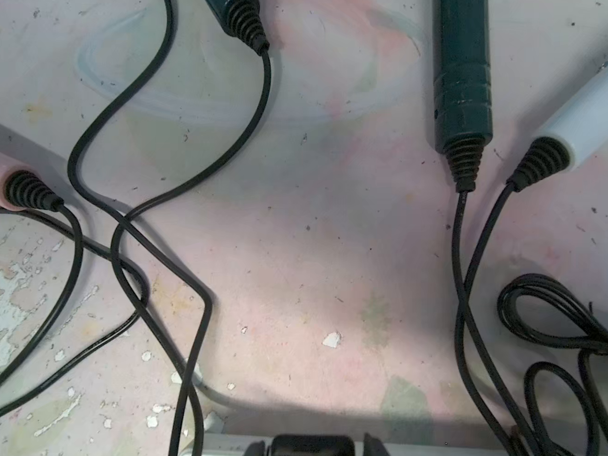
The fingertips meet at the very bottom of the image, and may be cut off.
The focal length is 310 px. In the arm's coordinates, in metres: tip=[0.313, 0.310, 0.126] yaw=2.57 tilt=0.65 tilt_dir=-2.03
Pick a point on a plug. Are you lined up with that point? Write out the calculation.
Plug: at (243, 12)
Spot straight below the gripper: (307, 450)
Gap right in the picture: about -0.053 m
Gap up in the picture: about 0.240 m
Picture right, in the arm's axes = (cos(yaw), sin(yaw)) = (cos(2.57), sin(2.57)) = (-0.841, 0.541)
Picture up, in the arm's axes = (-sin(yaw), cos(yaw)) = (-0.541, -0.841)
Move = gap right * picture right + gap up * picture up = -0.053 * (-0.841, 0.541) + 0.240 * (-0.541, -0.841) = (-0.085, -0.231) m
Target = tip + move = (0.313, 0.310) + (-0.085, -0.231) = (0.228, 0.079) m
Length of the move = sqrt((-0.085)^2 + (-0.231)^2) = 0.246 m
Lined up (within 0.02 m)? 0.246 >= 0.02, so no
